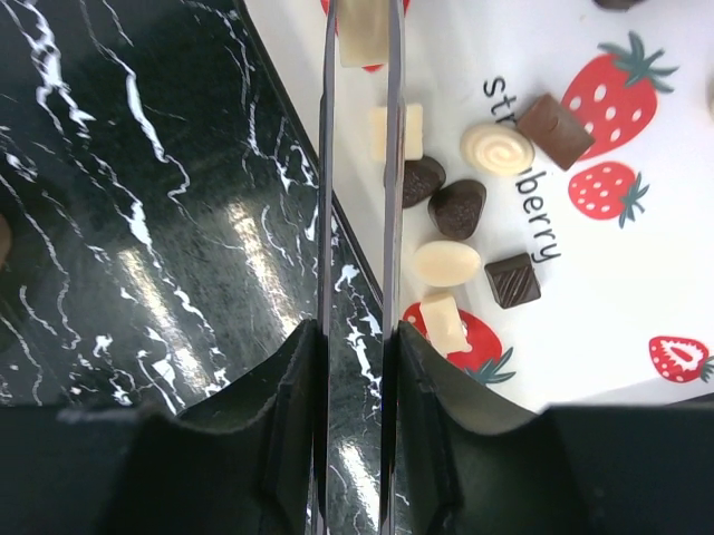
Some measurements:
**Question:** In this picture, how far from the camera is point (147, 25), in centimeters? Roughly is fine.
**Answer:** 23 cm

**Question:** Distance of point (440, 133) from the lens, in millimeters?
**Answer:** 234 mm

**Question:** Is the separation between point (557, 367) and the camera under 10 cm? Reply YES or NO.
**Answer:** NO

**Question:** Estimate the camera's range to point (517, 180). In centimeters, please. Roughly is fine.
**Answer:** 24 cm

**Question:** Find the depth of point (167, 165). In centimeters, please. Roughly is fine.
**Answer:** 26 cm

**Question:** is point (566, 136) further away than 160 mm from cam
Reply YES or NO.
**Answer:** YES

